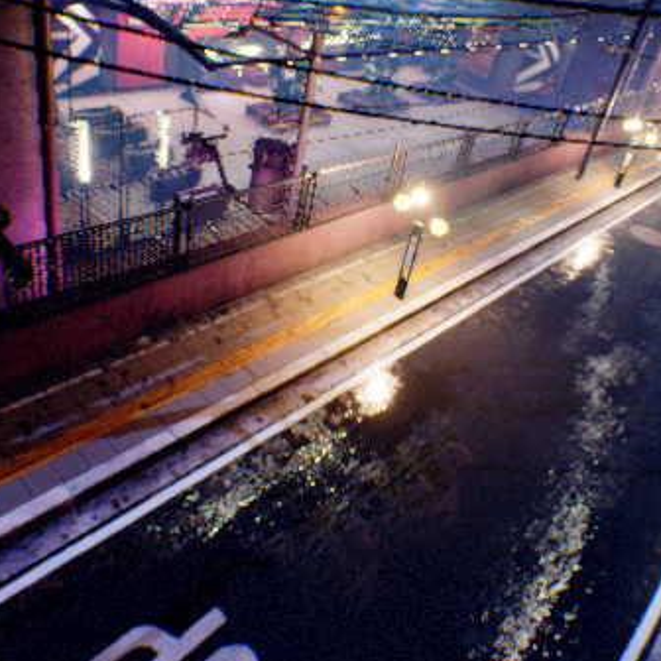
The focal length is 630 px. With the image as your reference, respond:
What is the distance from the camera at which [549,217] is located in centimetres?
1616

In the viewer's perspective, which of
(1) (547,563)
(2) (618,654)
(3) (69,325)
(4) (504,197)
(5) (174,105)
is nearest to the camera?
(2) (618,654)

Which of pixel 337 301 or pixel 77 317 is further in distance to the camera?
pixel 337 301

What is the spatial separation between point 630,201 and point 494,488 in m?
13.1

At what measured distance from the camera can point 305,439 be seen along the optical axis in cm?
953

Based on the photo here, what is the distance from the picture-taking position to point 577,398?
11.1 metres

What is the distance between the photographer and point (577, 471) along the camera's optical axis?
9.84 metres

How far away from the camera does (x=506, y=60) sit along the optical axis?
42725 millimetres

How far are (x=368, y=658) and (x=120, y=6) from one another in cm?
2222

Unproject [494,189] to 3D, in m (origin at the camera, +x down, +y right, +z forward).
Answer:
(-3.83, 4.46, 16.20)

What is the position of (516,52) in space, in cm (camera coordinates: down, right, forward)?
(-2019, 1349, 4193)

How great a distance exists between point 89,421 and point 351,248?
608 centimetres

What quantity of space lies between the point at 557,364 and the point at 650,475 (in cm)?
253

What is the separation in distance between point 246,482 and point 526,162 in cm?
1216

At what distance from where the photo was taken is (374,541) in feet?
27.8

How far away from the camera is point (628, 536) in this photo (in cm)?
907

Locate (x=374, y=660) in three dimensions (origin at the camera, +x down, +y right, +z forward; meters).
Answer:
(3.46, 0.54, 7.41)

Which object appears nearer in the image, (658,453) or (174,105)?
(658,453)

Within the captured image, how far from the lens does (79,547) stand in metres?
7.91

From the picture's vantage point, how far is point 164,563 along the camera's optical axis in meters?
7.90

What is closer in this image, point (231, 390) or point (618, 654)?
point (618, 654)

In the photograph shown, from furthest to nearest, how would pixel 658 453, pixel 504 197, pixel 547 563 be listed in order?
1. pixel 504 197
2. pixel 658 453
3. pixel 547 563

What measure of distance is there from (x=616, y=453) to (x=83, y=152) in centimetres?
1649
